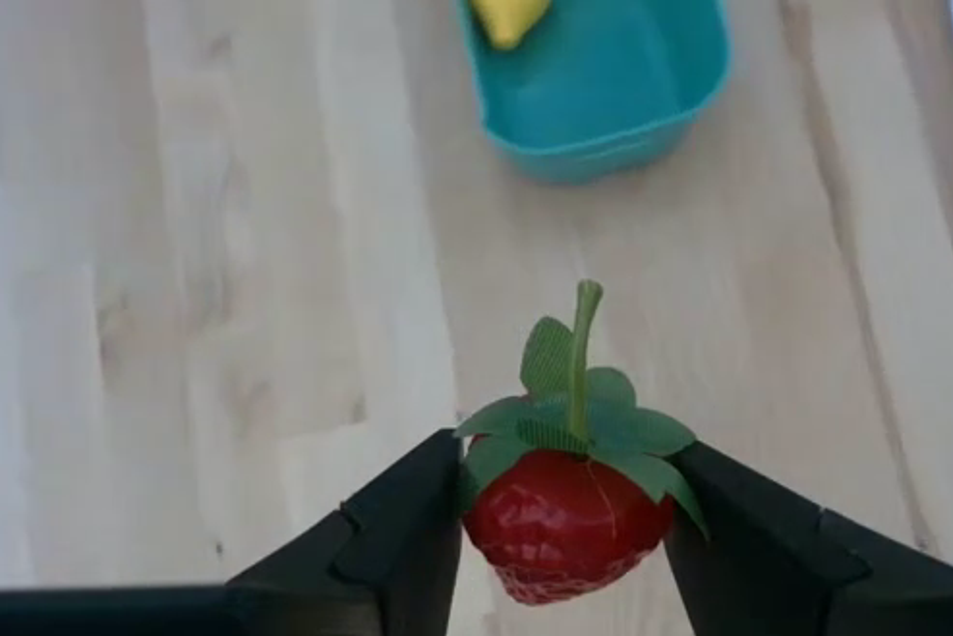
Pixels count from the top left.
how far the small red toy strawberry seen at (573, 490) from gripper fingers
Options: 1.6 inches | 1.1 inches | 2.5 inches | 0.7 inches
1.1 inches
